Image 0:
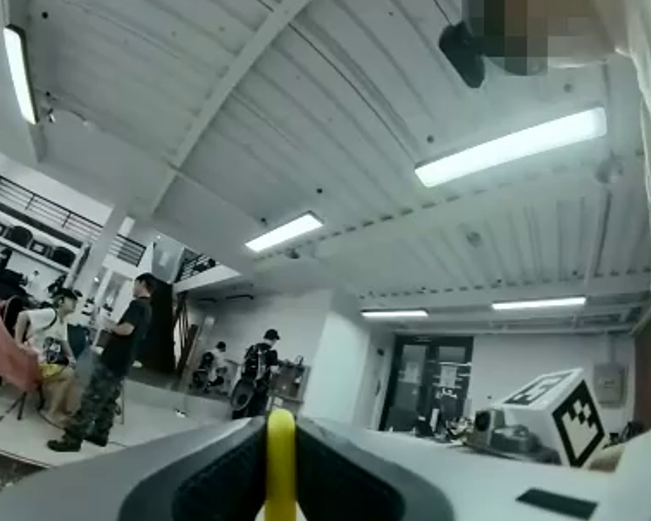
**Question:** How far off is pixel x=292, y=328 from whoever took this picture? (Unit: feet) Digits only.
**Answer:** 16

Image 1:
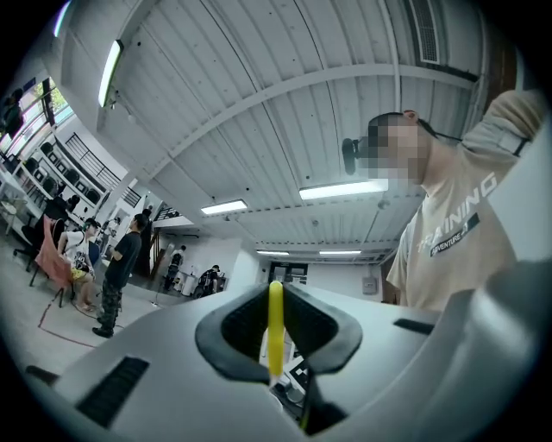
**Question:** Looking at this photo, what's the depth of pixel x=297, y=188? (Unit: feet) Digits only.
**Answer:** 7

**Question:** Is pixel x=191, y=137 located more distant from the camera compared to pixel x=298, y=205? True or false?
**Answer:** False.

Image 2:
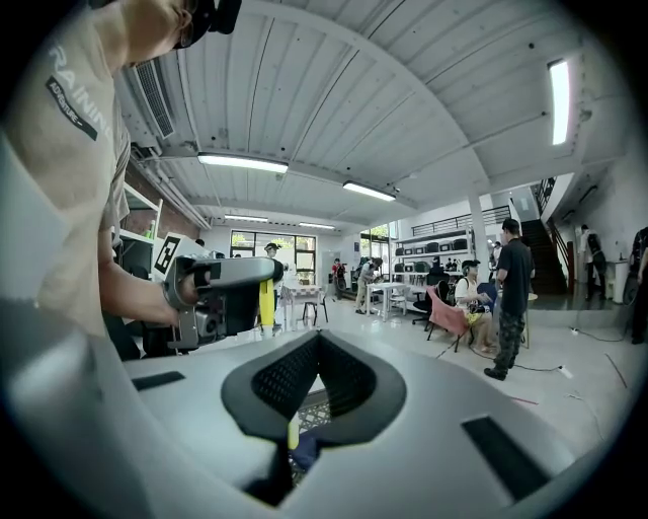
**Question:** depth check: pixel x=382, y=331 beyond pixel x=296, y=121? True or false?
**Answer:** True.

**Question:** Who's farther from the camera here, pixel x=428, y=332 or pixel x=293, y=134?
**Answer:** pixel x=428, y=332

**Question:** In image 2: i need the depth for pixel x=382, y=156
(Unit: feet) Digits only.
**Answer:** 7

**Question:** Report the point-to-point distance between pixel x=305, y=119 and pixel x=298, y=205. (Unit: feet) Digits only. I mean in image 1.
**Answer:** 5

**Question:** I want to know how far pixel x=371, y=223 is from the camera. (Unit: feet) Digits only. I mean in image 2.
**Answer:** 16

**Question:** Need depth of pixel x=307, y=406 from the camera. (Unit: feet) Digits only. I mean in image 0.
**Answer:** 13

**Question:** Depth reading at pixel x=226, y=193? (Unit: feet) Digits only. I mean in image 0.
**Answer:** 10

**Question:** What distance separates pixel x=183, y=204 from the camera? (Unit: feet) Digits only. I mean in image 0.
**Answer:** 11

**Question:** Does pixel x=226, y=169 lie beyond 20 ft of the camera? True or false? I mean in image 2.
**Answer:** False.

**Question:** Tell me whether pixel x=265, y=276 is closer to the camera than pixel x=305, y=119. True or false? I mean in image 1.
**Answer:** False.

